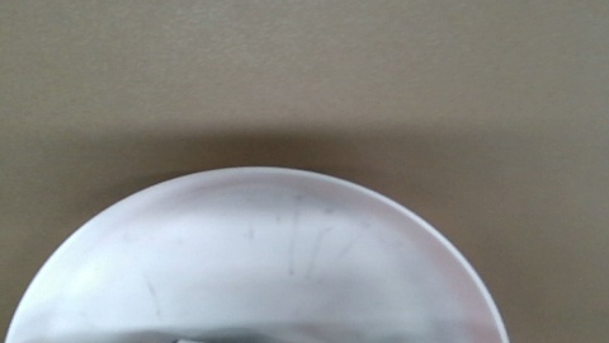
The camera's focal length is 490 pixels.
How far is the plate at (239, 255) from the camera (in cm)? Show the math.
True size ≈ 17.5 cm
Edges: (6, 339), (506, 339)
Apparent size = 506 − 6 = 500 px
Depth = focal length × true size / apparent size = 490 × 17.5 / 500 = 17.1 cm
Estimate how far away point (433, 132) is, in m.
0.175
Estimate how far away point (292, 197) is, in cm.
17.2
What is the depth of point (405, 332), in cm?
18.8
